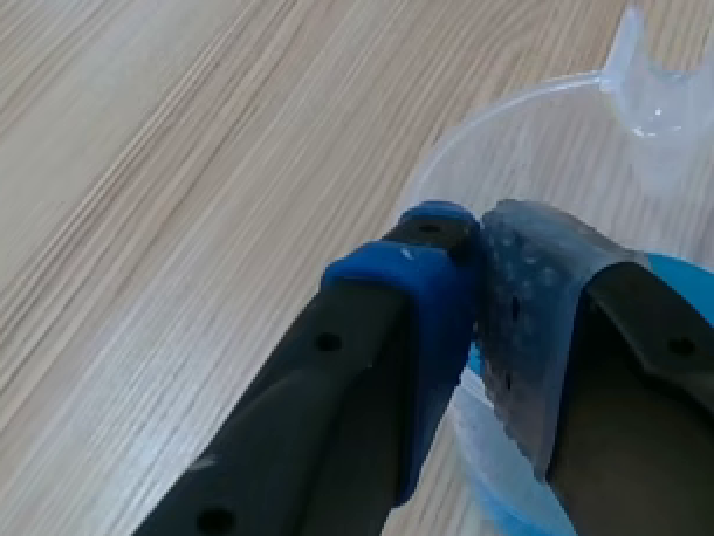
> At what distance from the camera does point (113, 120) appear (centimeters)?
roughly 34.6cm
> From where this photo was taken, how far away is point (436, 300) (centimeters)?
roughly 11.5cm
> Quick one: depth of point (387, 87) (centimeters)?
roughly 33.8cm
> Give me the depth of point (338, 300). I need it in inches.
roughly 4.2in
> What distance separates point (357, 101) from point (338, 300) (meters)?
roughly 0.238m
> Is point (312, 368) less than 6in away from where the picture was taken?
yes
